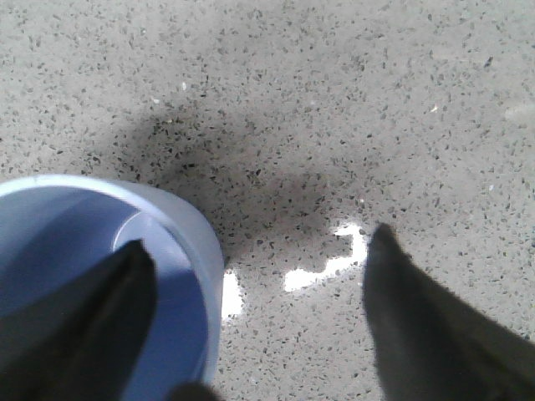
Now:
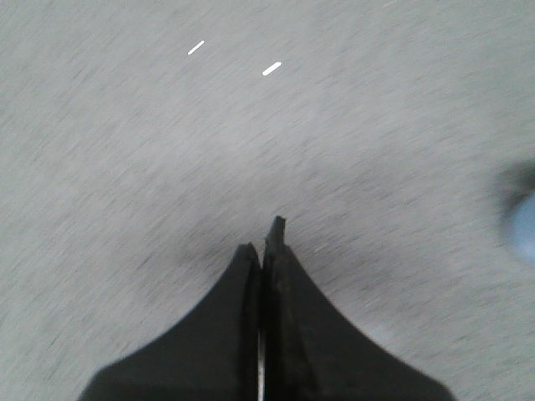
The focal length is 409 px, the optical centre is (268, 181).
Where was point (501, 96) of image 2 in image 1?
out of view
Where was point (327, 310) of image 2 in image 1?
on the gripper
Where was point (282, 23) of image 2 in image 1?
out of view
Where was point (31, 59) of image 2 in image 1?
out of view
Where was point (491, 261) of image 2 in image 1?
[408, 225]
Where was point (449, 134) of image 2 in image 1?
[311, 21]
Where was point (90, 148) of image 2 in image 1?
out of view
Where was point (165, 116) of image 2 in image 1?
out of view
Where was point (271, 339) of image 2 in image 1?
on the gripper
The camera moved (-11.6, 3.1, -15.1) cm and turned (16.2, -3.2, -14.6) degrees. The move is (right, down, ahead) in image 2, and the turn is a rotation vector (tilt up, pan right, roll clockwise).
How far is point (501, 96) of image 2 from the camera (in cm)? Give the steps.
Same point in image 1: out of view, so can't triangulate
Depth by eye ≈ 37.8 cm
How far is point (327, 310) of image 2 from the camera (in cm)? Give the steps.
Same point in image 1: it moves with the camera, so can't triangulate
Depth by eye ≈ 8.4 cm
